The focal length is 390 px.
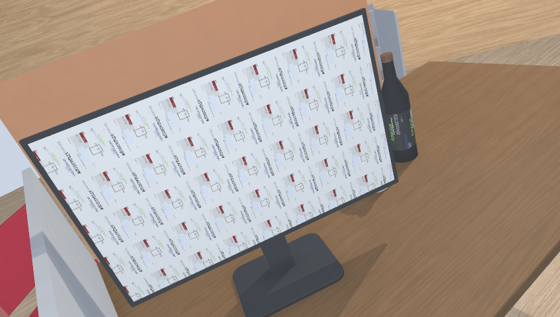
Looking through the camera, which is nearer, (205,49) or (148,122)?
(148,122)

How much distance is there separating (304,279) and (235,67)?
0.451m

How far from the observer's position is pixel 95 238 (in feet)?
2.246

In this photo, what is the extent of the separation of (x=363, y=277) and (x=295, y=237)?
8.57 inches

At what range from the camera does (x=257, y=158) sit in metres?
0.726

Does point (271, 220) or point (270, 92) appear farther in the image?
point (271, 220)

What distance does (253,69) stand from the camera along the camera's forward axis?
2.176 ft

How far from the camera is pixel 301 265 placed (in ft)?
2.787

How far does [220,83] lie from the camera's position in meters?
0.655

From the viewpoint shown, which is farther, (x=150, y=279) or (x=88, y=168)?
(x=150, y=279)

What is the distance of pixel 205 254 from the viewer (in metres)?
0.766

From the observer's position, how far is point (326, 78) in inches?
27.99

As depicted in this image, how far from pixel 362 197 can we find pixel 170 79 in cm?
89.6

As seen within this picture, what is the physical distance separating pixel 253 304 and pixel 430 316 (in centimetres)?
33.4

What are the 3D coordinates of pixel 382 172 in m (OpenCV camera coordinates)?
(0.217, 0.030, 0.828)

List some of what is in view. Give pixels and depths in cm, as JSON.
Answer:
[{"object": "bottle", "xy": [397, 113], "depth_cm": 102.4}, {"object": "monitor", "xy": [228, 168], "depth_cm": 71.5}]

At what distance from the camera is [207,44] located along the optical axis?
146.7 centimetres

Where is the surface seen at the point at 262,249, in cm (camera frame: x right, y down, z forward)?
(-3.6, 19.0, 81.7)
